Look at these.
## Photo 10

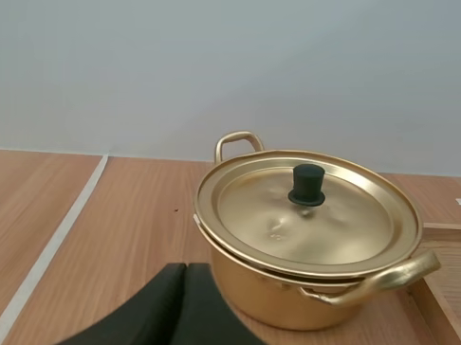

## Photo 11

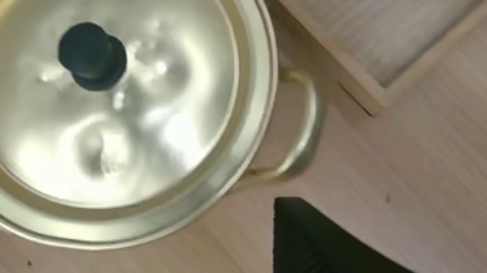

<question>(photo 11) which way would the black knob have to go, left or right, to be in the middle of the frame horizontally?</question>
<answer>right</answer>
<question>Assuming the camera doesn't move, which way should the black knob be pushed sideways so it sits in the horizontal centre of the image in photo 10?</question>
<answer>left</answer>
